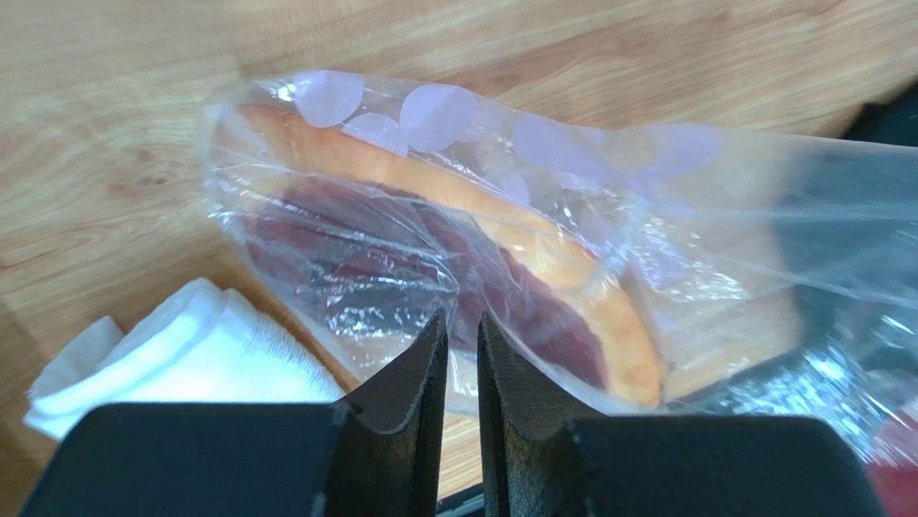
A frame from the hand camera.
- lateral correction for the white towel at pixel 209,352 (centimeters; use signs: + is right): -9.6
